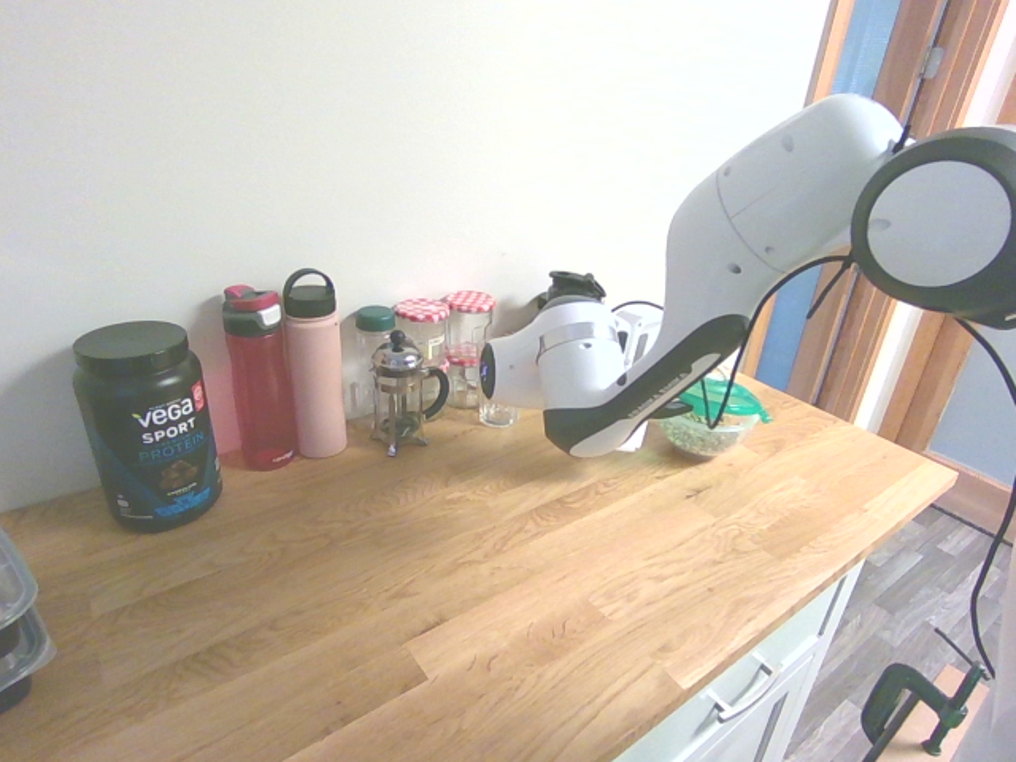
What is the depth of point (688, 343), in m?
0.54
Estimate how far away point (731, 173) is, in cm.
47.7
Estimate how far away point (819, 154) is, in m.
0.42
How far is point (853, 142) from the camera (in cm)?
41.4
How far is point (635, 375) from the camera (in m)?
0.59
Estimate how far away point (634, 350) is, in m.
0.81
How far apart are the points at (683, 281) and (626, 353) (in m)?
0.27
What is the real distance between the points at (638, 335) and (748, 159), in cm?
35.9
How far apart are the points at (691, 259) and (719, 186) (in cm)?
6.1
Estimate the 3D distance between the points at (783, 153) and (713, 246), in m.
0.08
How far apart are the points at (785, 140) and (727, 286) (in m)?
0.12
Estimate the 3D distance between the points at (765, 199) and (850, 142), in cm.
6.2
